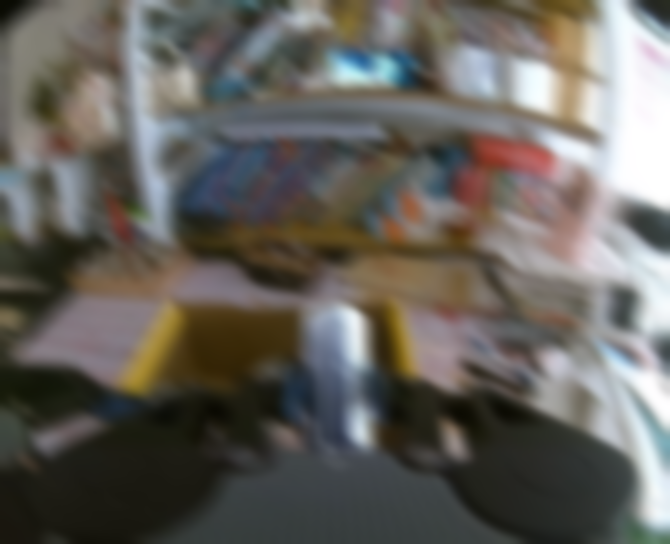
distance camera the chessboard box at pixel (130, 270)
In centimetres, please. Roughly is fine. about 51 cm
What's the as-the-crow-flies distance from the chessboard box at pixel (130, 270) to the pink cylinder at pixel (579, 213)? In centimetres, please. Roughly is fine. about 80 cm
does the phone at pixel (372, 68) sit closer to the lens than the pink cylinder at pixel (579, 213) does no
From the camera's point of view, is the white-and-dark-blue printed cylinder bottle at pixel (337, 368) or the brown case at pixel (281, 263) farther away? the brown case
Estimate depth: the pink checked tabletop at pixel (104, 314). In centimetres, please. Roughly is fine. about 47 cm
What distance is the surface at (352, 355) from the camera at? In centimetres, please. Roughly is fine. about 12 cm
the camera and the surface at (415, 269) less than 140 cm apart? yes
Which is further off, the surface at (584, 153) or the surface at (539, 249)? the surface at (584, 153)
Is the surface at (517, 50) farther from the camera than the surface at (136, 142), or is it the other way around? the surface at (136, 142)
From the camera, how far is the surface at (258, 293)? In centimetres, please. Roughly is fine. about 53 cm
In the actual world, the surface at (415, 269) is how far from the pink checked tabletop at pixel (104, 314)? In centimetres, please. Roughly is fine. about 60 cm
